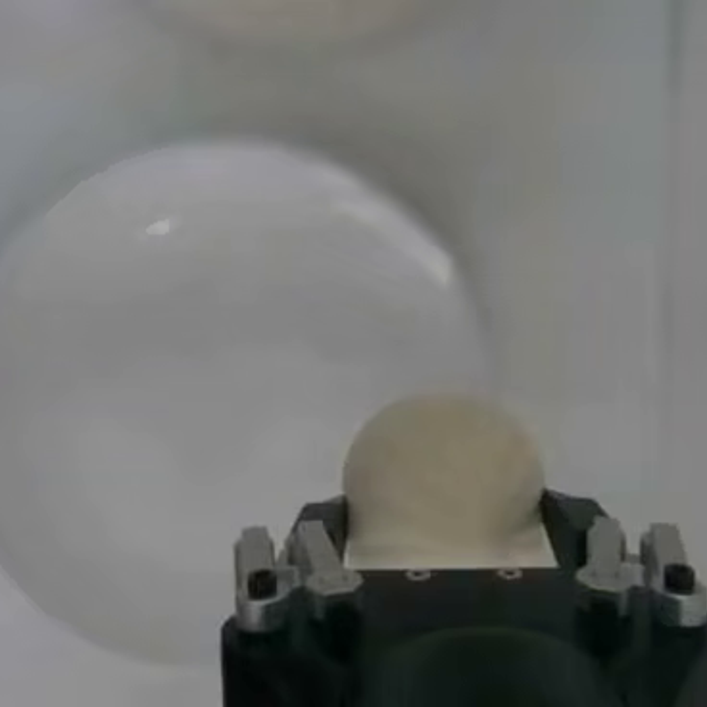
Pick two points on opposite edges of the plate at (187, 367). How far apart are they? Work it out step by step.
Actual size ≈ 30.9 cm
Edges: (0, 562), (374, 191)
Size in the image = √((374 − 0)² + (562 − 191)²) = 527 px
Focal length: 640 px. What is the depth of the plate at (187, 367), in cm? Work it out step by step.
Distance = focal length × actual size ÷ size in the image = 640 × 30.9 ÷ 527 = 37.5 cm
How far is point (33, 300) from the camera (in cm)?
35.1
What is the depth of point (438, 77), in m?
0.45
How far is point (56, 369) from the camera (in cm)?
36.0
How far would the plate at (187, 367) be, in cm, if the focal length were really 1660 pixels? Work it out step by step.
Distance = focal length × actual size ÷ size in the image = 1660 × 30.9 ÷ 527 = 97.3 cm
